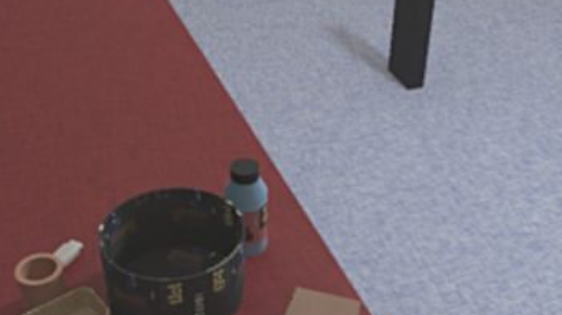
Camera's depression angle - 34 deg
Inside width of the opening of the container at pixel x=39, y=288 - 3.3 cm
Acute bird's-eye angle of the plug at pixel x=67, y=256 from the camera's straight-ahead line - 24 deg
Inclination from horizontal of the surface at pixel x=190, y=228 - 89 deg
